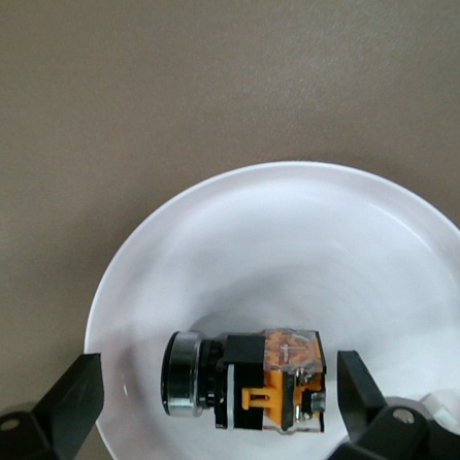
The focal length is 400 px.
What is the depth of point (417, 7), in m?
0.166
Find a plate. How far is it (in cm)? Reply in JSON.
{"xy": [329, 249], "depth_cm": 17.8}
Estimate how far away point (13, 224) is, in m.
0.188
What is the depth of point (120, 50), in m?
0.174
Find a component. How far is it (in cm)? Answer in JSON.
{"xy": [260, 380], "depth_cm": 15.8}
